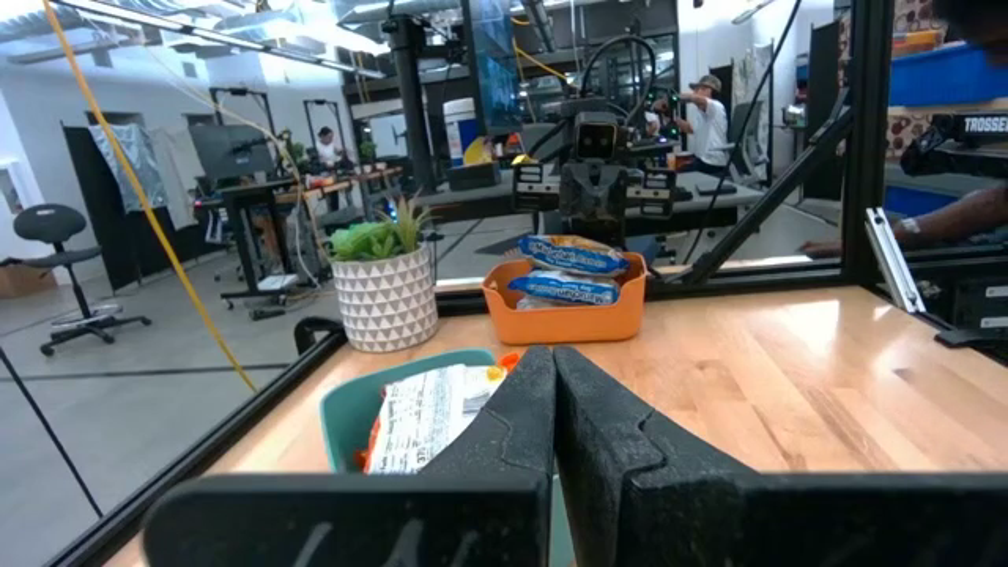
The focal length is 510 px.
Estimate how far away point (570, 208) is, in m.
0.57
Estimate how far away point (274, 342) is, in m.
3.56
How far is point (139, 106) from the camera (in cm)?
546.9
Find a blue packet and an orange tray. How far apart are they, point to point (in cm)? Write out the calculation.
Blue packet: at (555, 285), depth ≈ 62.5 cm
Orange tray: at (589, 323), depth ≈ 62.5 cm
Difference across the image ≈ 6.3 cm
Depth difference = 62.5 − 62.5 = 0.0 cm
Total distance = √(difference across the image² + depth difference²) = √(6.3² + 0.0²) = 6.3 cm
